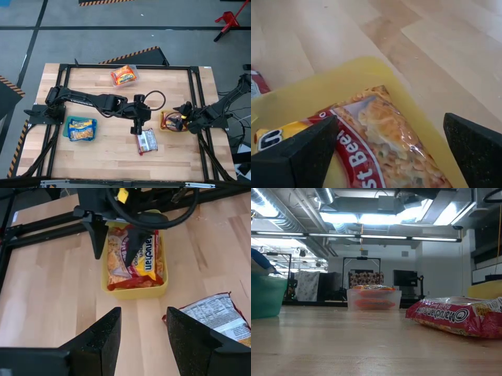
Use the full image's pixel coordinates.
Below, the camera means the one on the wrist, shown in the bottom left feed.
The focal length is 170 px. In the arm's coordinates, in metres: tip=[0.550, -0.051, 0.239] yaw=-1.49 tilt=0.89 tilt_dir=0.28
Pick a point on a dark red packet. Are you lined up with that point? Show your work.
Dark red packet: at (134, 258)
Going straight down, the gripper lands at: (163, 354)
Error right in the image ≈ -0.031 m
Error up in the image ≈ 0.148 m
Image right, in the arm's axes = (cos(yaw), sin(yaw)) = (cos(-1.49), sin(-1.49)) = (0.081, -0.997)
Image up, in the arm's axes = (-sin(yaw), cos(yaw)) = (0.997, 0.081)
Move = error right × image right + error up × image up = -0.031 × (0.081, -0.997) + 0.148 × (0.997, 0.081) = (0.145, 0.043) m
Target = tip + move = (0.550, -0.051) + (0.145, 0.043) = (0.695, -0.008) m
Distance to move = √(0.145² + 0.043²) = 0.151 m
Lined up (within 0.02 m)? 0.151 ≥ 0.02, so no
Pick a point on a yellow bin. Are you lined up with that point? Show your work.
Yellow bin: at (134, 291)
Going straight down, the gripper lands at: (163, 354)
Error right in the image ≈ -0.039 m
Error up in the image ≈ 0.103 m
Image right, in the arm's axes = (cos(yaw), sin(yaw)) = (cos(-1.49), sin(-1.49)) = (0.081, -0.997)
Image up, in the arm's axes = (-sin(yaw), cos(yaw)) = (0.997, 0.081)
Move = error right × image right + error up × image up = -0.039 × (0.081, -0.997) + 0.103 × (0.997, 0.081) = (0.100, 0.047) m
Target = tip + move = (0.550, -0.051) + (0.100, 0.047) = (0.650, -0.004) m
Distance to move = √(0.100² + 0.047²) = 0.110 m
Lined up (within 0.02 m)? 0.110 ≥ 0.02, so no
